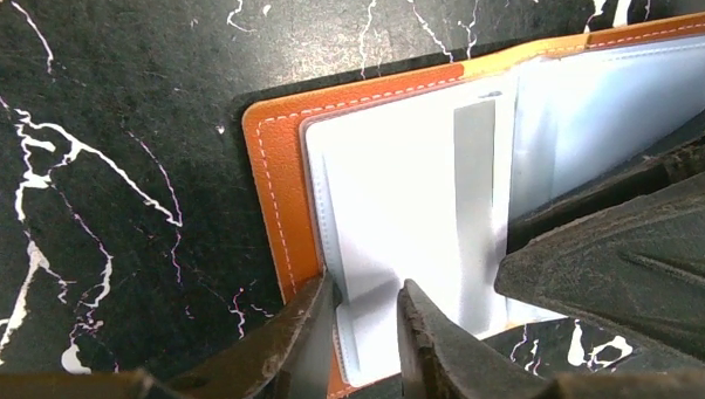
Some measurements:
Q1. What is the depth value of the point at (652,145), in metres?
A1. about 0.159 metres

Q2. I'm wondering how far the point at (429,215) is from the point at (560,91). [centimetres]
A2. about 5.2 centimetres

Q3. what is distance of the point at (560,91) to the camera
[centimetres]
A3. about 14.5 centimetres

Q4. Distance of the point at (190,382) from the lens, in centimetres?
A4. about 7.3 centimetres

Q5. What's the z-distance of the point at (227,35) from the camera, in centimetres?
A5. about 11.6 centimetres

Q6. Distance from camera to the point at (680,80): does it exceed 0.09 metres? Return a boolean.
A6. true

